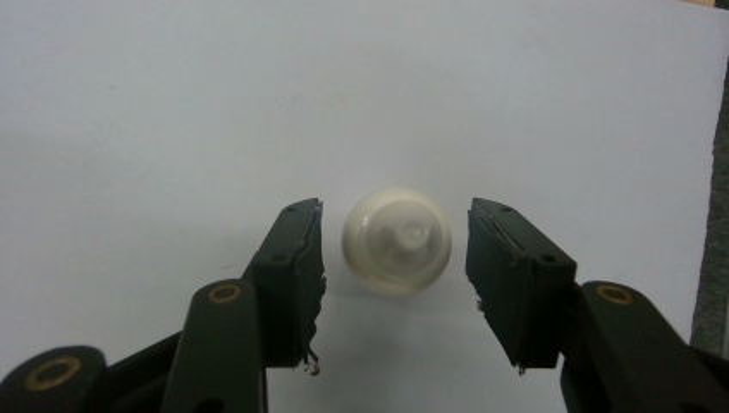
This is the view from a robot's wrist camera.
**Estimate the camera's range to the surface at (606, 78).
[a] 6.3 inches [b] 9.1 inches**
a

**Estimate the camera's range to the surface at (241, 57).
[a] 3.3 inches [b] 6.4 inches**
b

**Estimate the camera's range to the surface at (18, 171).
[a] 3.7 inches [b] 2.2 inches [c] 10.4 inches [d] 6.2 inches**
d

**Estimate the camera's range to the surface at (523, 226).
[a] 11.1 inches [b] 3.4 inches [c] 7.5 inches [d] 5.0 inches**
b

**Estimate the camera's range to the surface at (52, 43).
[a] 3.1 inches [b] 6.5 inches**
b

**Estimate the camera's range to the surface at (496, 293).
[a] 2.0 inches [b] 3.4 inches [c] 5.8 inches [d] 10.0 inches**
b

